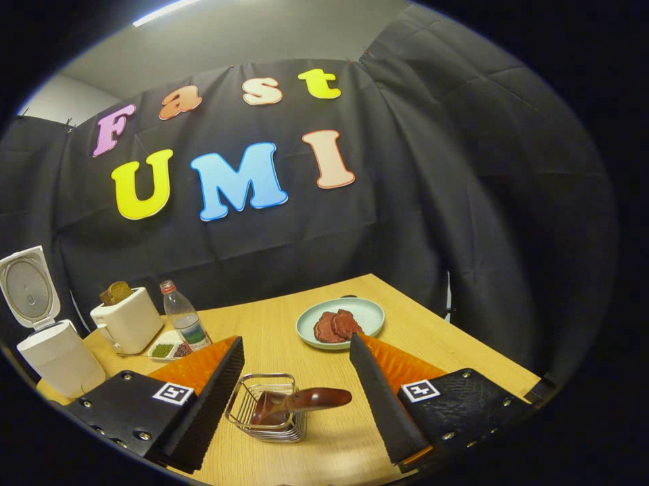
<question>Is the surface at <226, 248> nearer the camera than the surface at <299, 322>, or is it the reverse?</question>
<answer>The surface at <299, 322></answer>
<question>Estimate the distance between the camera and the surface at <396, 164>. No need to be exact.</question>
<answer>79 cm</answer>
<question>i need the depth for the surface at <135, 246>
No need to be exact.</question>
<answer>65 cm</answer>
